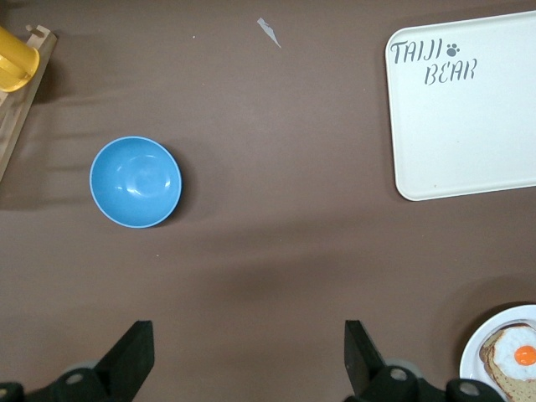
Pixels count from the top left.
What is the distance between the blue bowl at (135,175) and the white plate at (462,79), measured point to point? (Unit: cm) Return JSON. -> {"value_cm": 53.6}
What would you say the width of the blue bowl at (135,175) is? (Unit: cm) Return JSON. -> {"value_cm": 13.2}
